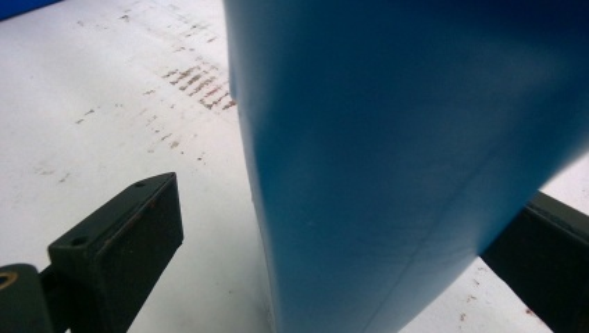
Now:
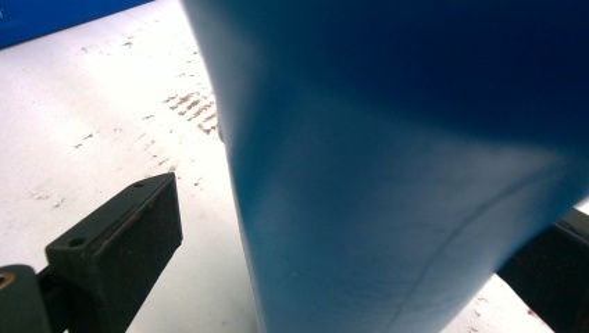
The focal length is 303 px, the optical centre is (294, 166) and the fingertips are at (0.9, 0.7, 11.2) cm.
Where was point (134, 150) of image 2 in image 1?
[135, 125]
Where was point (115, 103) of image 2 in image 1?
[115, 78]
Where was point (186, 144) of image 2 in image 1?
[188, 120]
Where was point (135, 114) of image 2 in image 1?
[136, 89]
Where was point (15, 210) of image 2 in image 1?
[21, 184]
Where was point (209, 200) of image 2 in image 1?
[212, 175]
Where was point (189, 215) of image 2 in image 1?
[192, 190]
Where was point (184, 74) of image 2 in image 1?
[183, 48]
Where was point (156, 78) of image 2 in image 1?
[155, 52]
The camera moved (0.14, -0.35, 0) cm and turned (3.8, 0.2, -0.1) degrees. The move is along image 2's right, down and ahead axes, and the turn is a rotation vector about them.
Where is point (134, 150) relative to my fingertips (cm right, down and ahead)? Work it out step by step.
Same point in image 1: (135, 125)
Lens distortion: small
Without the rotation = (135, 125) rotated by (-3.8, -0.2, 0.1) degrees = (135, 145)
Parallax in y = 145 - 150 = -5 px, too small to triangulate
Estimated depth ≈ 21.7 cm
Right of the camera = (x - centre x) · depth / focal length = (134 - 294) · 21.7 / 303 = -11.5 cm
Down from the camera = (y - centre y) · depth / focal length = (150 - 166) · 21.7 / 303 = -1.1 cm
From the fingertips = (right, down, depth) - fingertips = (-11.5, -1.1, 21.7) - (0.9, 0.7, 11.2) = (-12.4, -1.8, 10.5) cm
If I closed now, would that point be between the fingertips? no
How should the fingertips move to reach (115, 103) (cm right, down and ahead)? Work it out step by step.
Same point in image 1: (115, 78)
Lens distortion: small
Without the rotation = (115, 78) rotated by (-3.8, -0.2, 0.1) degrees = (117, 99)
Parallax in y = 99 - 103 = -4 px, too small to triangulate
Estimated depth ≈ 25.2 cm
Right of the camera = (x - centre x) · depth / focal length = (115 - 294) · 25.2 / 303 = -14.9 cm
Down from the camera = (y - centre y) · depth / focal length = (103 - 166) · 25.2 / 303 = -5.2 cm
From the fingertips = (right, down, depth) - fingertips = (-14.9, -5.2, 25.2) - (0.9, 0.7, 11.2) = (-15.8, -5.9, 14.0) cm
If I closed now, would that point be between the fingertips? no
